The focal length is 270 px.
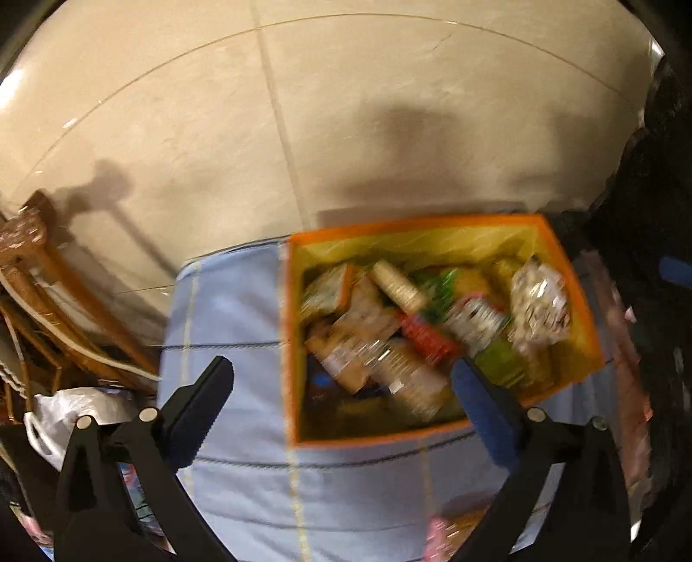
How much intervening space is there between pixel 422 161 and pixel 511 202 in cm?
14.9

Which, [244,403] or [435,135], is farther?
[244,403]

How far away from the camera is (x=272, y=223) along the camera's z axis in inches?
12.02

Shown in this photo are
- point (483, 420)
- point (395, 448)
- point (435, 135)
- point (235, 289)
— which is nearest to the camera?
point (483, 420)

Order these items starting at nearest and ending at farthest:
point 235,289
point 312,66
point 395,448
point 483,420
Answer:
point 483,420 → point 312,66 → point 395,448 → point 235,289

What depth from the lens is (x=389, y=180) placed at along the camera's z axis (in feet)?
0.857

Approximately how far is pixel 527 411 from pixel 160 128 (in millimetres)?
317

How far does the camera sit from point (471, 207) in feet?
0.970

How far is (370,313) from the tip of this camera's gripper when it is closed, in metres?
0.143

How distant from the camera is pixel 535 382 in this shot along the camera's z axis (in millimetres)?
249

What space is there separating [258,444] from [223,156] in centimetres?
31.8

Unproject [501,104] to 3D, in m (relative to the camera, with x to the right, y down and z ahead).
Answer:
(0.149, -0.170, 0.173)

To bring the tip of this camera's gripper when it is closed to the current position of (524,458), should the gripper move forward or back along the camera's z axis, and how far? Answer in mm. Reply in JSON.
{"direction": "back", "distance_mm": 86}

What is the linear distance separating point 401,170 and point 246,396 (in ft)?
1.040

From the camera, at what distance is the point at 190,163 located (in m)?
0.216

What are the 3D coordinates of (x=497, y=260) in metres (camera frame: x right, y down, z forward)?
(0.219, -0.035, 0.331)

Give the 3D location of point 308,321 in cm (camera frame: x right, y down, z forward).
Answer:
(-3.5, 3.7, 26.9)

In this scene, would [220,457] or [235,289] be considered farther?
[235,289]

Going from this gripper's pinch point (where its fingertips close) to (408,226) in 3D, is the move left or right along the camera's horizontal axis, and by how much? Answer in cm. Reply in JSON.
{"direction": "right", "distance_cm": 7.3}

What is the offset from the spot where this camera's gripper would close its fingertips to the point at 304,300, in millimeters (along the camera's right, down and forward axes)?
(-40, -19, 145)

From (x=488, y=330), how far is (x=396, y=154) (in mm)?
219

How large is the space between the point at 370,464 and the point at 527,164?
0.391m

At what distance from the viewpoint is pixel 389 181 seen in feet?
0.861

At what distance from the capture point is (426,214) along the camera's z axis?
307 millimetres

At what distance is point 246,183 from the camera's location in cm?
25.0

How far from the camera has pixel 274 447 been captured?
26.3 cm

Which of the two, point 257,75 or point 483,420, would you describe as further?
point 257,75
